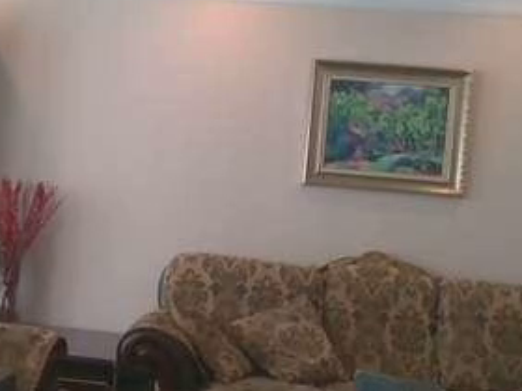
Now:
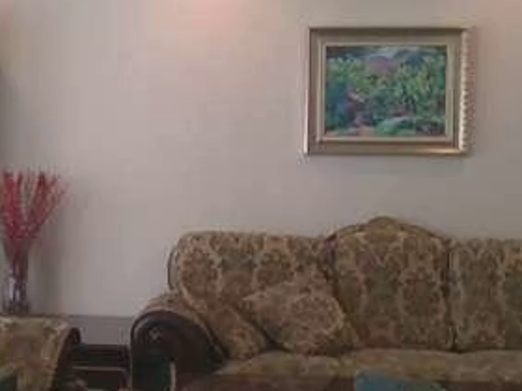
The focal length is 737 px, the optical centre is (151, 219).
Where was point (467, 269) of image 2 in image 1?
[455, 308]
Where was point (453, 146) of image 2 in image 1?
[450, 187]
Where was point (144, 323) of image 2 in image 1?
[131, 338]
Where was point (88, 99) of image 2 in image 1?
[92, 114]
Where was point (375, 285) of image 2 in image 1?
[364, 319]
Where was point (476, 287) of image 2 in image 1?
[463, 328]
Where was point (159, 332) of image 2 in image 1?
[145, 349]
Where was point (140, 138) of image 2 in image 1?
[141, 156]
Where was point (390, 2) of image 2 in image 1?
[397, 41]
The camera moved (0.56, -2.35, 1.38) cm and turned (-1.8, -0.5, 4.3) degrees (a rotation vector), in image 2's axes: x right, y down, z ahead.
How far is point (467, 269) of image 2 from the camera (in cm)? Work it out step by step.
In image 1: (455, 308)
Lens distortion: small
Without the rotation = (455, 308) rotated by (1.8, 0.5, -4.3) degrees = (467, 262)
Parallax in y = 262 - 269 = -7 px, too small to triangulate
Depth by eye: about 332.2 cm
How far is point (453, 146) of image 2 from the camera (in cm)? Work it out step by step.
In image 1: (450, 187)
Lens distortion: small
Without the rotation = (450, 187) rotated by (1.8, 0.5, -4.3) degrees = (454, 141)
Parallax in y = 141 - 146 = -5 px, too small to triangulate
Depth by eye: about 360.4 cm
